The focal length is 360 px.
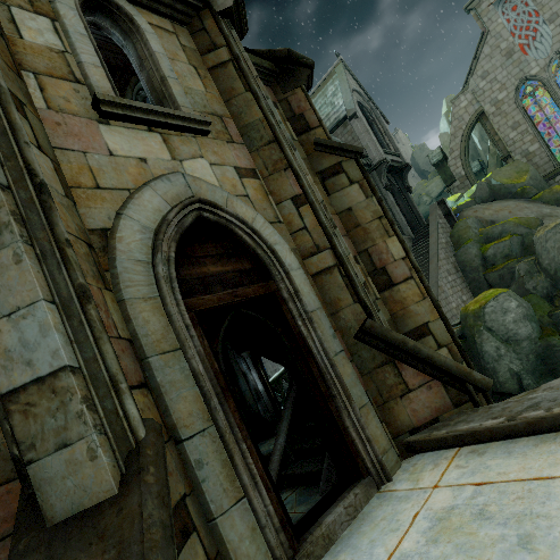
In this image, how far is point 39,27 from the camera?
420 cm

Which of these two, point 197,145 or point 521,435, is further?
point 197,145

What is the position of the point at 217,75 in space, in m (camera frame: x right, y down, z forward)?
(-0.96, -3.13, 5.95)

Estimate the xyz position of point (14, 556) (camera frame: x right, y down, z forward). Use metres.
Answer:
(-1.56, 1.62, 2.01)

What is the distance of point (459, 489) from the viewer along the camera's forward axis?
333 centimetres

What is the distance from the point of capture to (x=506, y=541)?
241cm

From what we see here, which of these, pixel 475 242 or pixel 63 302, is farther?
pixel 475 242

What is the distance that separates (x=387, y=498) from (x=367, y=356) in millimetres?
1750

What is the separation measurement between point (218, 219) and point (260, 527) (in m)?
3.27

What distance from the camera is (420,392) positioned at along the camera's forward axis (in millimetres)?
4768

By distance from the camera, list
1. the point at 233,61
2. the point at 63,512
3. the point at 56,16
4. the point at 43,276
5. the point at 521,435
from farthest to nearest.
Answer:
the point at 233,61 → the point at 56,16 → the point at 521,435 → the point at 43,276 → the point at 63,512

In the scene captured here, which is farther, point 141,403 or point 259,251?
point 259,251

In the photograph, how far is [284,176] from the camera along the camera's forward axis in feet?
18.2

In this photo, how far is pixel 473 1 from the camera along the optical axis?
95.8 ft

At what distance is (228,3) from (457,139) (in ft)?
98.5

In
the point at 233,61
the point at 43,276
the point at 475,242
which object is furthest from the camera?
the point at 475,242

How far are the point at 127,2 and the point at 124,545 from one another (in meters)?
6.40

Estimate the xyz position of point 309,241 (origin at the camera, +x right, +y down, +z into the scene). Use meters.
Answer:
(0.43, -0.53, 5.30)

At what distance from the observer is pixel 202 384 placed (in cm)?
322

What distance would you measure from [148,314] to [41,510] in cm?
162

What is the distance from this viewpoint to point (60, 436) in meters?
2.20

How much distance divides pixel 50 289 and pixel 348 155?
21.2 ft

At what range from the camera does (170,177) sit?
4.30m
